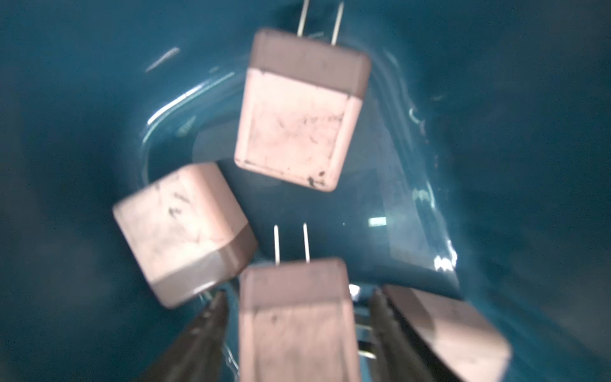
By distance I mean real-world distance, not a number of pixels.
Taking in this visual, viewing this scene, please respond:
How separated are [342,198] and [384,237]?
0.029 m

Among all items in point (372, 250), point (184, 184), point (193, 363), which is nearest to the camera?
point (193, 363)

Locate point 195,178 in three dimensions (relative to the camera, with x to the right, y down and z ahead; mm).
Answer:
(-44, -3, 90)

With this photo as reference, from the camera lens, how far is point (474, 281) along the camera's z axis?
0.356ft

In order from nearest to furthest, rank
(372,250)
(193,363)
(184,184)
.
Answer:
(193,363), (184,184), (372,250)

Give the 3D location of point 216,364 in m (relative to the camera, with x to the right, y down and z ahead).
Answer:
(-0.033, 0.064, 0.083)

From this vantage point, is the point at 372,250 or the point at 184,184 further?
the point at 372,250

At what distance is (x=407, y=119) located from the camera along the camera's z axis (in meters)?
0.099

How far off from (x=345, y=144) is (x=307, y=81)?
0.077 feet

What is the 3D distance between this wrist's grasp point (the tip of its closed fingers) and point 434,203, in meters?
0.079

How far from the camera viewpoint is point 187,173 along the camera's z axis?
89mm

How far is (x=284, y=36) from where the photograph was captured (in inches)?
2.79

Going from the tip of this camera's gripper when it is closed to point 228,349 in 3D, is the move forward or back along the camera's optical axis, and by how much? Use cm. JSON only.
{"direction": "forward", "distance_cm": 2.8}

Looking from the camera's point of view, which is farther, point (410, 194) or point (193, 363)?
point (410, 194)

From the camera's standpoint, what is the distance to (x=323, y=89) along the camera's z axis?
72 mm

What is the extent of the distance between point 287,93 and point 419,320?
9.9 cm

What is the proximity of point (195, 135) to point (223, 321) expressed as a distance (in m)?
0.079

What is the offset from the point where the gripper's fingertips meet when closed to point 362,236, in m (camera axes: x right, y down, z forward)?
(0.031, -0.027, 0.014)

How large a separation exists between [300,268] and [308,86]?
0.200 ft

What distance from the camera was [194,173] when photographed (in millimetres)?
90

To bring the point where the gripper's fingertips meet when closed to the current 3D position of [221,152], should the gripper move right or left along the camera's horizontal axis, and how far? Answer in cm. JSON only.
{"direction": "left", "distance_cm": 3.9}

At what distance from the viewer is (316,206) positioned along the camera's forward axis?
0.356ft

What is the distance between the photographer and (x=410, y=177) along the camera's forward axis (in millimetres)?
104

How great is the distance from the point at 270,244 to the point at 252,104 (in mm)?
67

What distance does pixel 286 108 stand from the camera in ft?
0.242

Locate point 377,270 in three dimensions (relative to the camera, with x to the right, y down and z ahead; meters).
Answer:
(0.040, 0.041, 0.112)

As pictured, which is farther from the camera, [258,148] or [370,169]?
[370,169]
